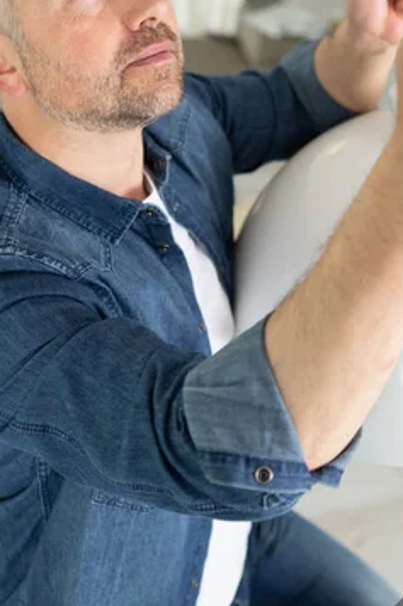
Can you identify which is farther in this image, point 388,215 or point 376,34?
point 376,34

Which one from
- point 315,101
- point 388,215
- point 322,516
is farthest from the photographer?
point 322,516

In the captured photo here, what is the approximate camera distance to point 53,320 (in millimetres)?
886

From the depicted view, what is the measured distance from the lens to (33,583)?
1197mm

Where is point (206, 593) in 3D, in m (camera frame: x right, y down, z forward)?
(0.01, 0.35, 1.29)

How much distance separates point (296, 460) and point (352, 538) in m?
1.88

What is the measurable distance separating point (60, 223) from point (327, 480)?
421 millimetres

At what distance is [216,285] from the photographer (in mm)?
1194

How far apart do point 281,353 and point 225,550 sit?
646mm

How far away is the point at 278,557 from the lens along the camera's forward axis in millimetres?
1475

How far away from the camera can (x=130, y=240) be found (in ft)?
3.63

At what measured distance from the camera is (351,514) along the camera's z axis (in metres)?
2.60

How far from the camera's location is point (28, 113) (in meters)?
1.13

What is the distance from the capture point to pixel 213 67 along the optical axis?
169 inches

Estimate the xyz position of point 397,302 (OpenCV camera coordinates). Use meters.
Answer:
(0.13, 0.00, 0.67)

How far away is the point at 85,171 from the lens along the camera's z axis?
1136 millimetres

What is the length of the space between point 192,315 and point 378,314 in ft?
1.60

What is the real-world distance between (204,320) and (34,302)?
294 mm

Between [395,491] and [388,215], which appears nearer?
[388,215]

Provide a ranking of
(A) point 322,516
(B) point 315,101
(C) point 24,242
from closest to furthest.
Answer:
(C) point 24,242, (B) point 315,101, (A) point 322,516

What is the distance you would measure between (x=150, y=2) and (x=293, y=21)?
3592 millimetres

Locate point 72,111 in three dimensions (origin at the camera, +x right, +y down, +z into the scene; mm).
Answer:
(-136, -201, 1076)

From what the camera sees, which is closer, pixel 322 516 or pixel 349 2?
pixel 349 2
